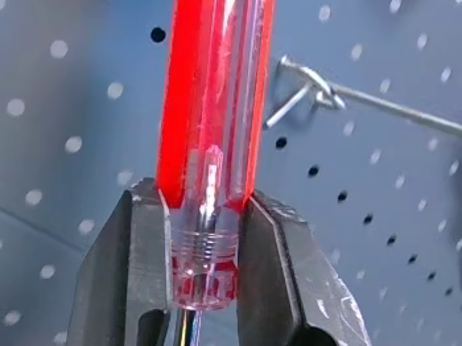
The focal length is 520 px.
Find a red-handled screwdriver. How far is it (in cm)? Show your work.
Pixel: (215, 108)
Opposite edges: (162, 108), (262, 120)
Span in the image = √((262 − 162)² + (120 − 108)²) = 101 px
True span ≈ 2.1 cm
Depth = focal length × true span / span in the image = 520 × 2.1 / 101 = 10.8 cm
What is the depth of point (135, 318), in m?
0.07
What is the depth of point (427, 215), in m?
0.26
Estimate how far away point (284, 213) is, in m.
0.10
